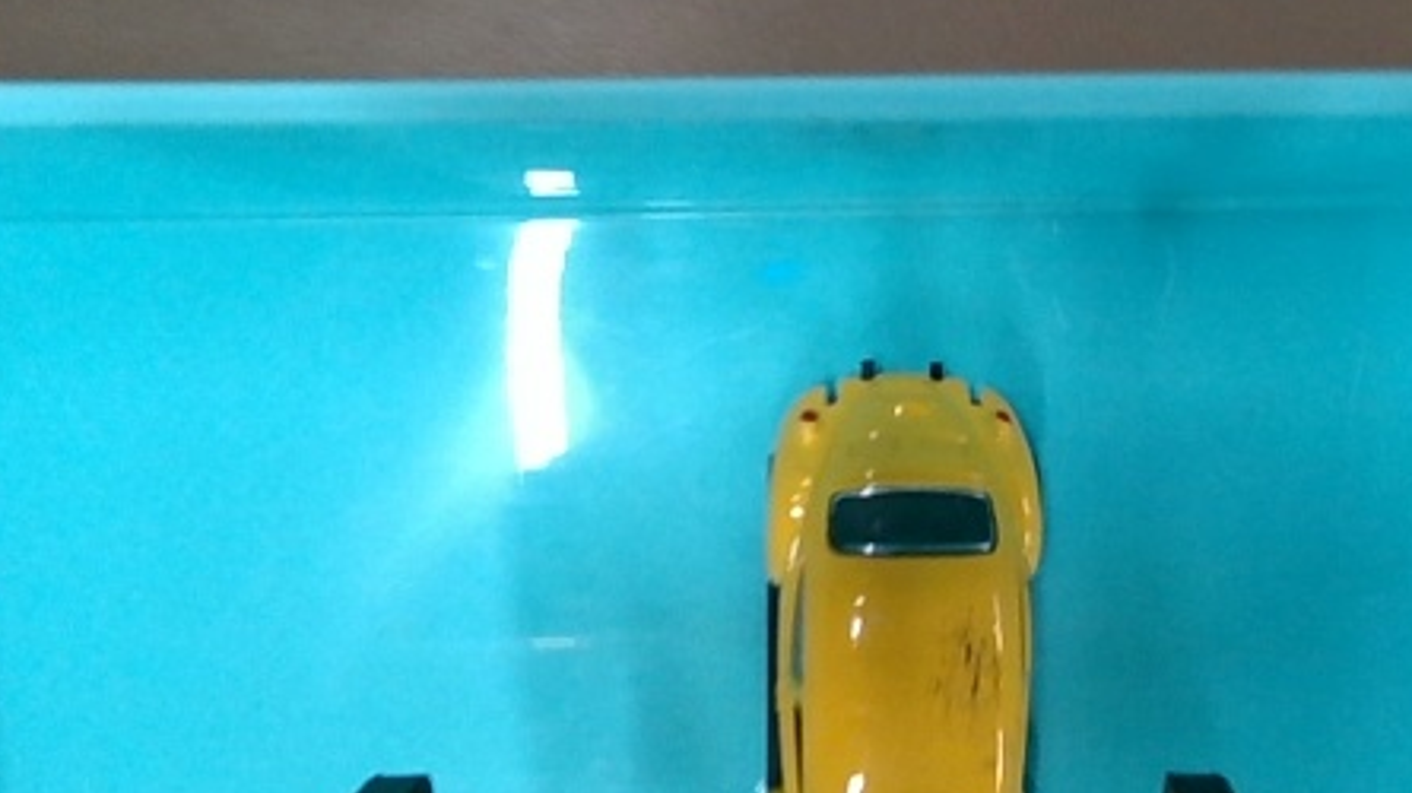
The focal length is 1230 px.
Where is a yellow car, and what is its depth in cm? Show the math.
Location: (909, 524)
Edge pixels: (772, 671), (1029, 675)
Span in the image = sqrt((1029 - 772)**2 + (675 - 671)**2) = 257 px
True span ~ 3.9 cm
Depth = focal length * true span / span in the image = 1230 * 3.9 / 257 = 18.7 cm
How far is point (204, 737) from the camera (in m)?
0.22
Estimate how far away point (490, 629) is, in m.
0.22
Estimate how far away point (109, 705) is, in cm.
21.8
